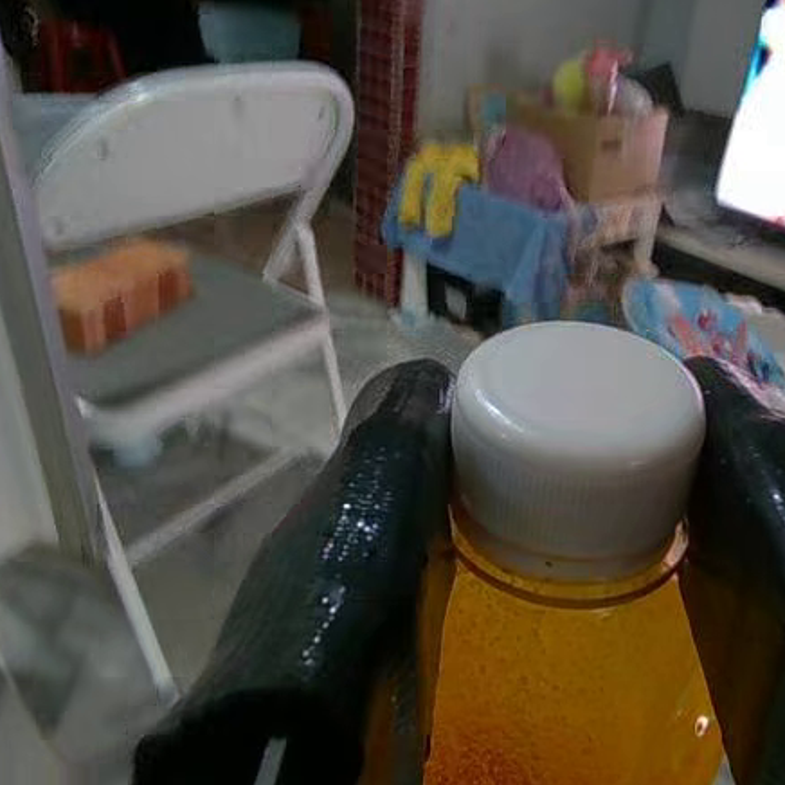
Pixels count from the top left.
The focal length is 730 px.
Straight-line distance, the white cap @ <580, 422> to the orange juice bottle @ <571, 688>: 1.4in.
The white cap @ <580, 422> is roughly 1.0in across.
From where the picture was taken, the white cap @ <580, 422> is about 2.9in away.
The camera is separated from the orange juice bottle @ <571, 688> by 3.4in.
